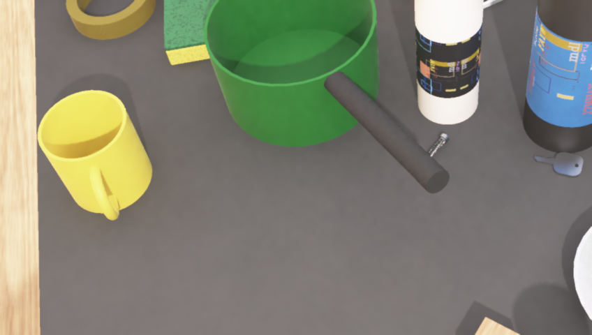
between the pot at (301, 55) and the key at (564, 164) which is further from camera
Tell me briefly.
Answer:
The pot is more distant.
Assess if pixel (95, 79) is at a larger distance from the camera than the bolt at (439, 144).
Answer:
Yes
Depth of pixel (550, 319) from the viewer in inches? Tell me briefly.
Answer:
About 27 inches from the camera.
